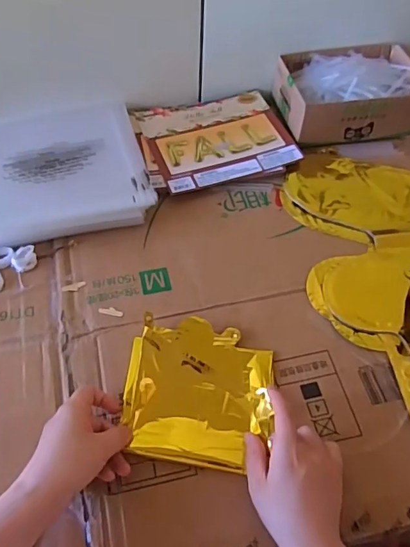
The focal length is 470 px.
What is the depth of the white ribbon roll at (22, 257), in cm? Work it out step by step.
Edge pixels: (24, 246), (24, 272)
Real size ≈ 3.1 cm
Size in the image = 272 − 246 = 26 px
Distance from the camera = focal length × real size / size in the image = 470 × 3.1 / 26 = 56.0 cm
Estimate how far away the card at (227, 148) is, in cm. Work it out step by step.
Edge pixels: (143, 157), (284, 126)
Real size ≈ 20.2 cm
Size in the image = √((284 − 143)² + (157 − 126)²) = 144 px
Distance from the camera = focal length × real size / size in the image = 470 × 20.2 / 144 = 65.9 cm
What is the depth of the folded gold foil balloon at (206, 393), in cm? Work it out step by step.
Edge pixels: (197, 316), (197, 466)
Real size ≈ 14.9 cm
Size in the image = 466 − 316 = 150 px
Distance from the camera = focal length × real size / size in the image = 470 × 14.9 / 150 = 46.7 cm
